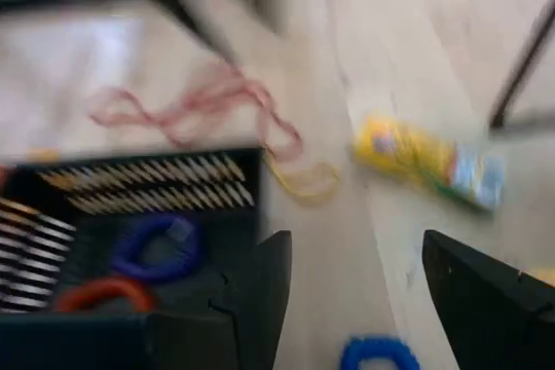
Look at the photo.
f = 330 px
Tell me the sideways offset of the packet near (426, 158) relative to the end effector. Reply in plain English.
Seen from the wrist camera, the packet near (426, 158) is offset from the fingertips by 5.0cm right.
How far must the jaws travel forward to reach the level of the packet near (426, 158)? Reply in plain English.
Counting only the direction the gripper points, the packet near (426, 158) is ahead of the jaw tips by 9.8cm.
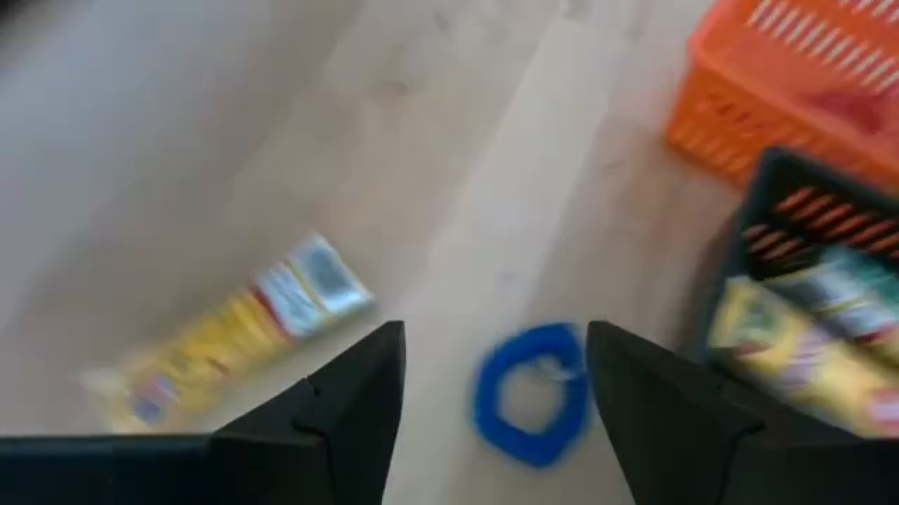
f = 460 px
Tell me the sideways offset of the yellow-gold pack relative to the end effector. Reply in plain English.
Seen from the wrist camera, the yellow-gold pack is offset from the fingertips by 9.6cm left.
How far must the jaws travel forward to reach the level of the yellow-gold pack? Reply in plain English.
Counting only the direction the gripper points, the yellow-gold pack is ahead of the jaw tips by 5.6cm.
